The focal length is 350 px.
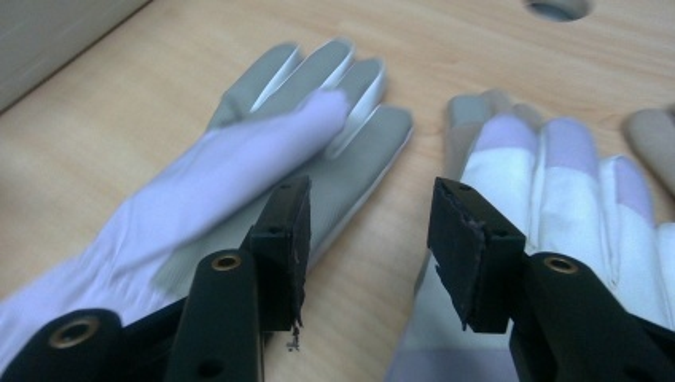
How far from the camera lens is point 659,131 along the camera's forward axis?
0.197 m

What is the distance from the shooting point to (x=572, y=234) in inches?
5.13

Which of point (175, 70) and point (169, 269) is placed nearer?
point (169, 269)

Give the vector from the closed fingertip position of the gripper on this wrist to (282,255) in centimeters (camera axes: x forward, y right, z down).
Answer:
(-4.1, -2.0, 0.7)

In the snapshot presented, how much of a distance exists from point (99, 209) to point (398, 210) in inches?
6.98

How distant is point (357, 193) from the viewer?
185 mm

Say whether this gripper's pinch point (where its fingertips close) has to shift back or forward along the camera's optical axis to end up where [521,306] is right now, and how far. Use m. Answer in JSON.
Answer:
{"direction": "back", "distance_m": 0.045}

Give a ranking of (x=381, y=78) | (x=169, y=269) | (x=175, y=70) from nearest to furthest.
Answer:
(x=169, y=269)
(x=381, y=78)
(x=175, y=70)

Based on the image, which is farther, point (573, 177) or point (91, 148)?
point (91, 148)

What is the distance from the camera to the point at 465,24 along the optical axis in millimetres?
267

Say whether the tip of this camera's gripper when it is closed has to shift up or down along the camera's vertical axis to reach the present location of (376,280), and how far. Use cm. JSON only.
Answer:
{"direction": "down", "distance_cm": 4.0}

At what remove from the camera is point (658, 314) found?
0.352 feet

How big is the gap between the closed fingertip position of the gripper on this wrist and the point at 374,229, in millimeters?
80

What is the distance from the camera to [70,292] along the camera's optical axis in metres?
0.166

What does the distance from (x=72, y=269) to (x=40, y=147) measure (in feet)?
0.364

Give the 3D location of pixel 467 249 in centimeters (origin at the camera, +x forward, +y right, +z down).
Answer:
(7.7, 2.9, 1.3)

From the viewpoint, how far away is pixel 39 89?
0.846 ft

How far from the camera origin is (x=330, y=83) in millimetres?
219

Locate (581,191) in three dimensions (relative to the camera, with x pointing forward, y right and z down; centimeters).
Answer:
(13.9, 9.9, 0.0)

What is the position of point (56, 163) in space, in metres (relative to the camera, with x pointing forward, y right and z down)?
(0.224, -0.183, -0.018)

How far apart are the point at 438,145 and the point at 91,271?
20.2 cm

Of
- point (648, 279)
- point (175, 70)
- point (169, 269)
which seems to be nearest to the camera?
point (648, 279)

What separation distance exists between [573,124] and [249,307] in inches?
7.08

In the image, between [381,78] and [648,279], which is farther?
[381,78]

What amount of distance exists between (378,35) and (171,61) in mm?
161

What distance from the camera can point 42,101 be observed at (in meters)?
0.252

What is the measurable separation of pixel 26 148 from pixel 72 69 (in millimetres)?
76
